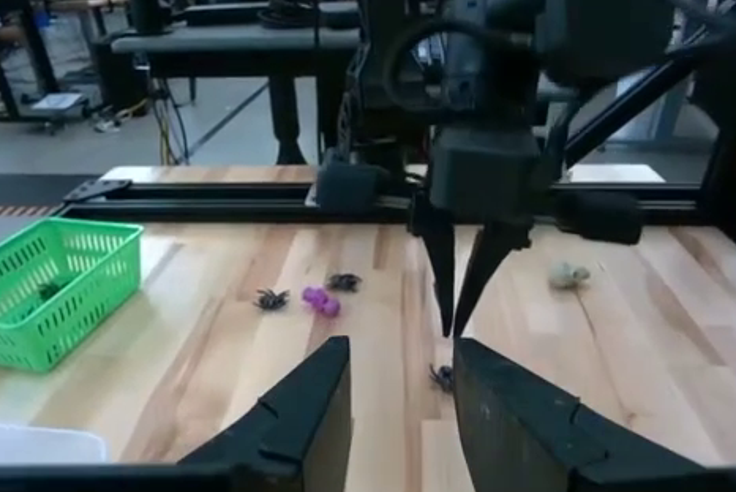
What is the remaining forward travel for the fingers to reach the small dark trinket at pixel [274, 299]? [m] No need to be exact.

0.32

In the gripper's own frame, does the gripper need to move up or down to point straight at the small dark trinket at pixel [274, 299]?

down

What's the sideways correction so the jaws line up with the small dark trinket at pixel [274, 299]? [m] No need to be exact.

left by 0.08

